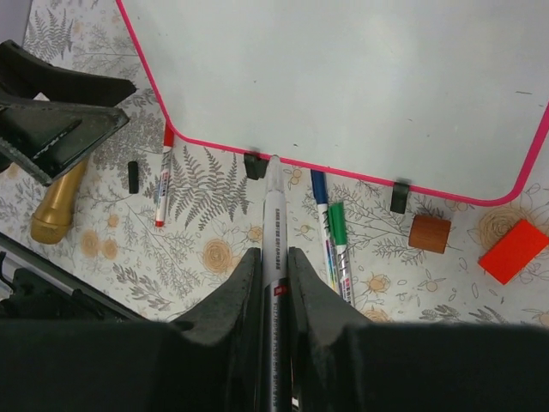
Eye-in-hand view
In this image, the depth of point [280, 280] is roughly 12 centimeters.
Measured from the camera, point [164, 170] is 46 centimeters away.
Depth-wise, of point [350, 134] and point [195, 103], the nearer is point [350, 134].
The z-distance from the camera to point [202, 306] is 9 centimeters.
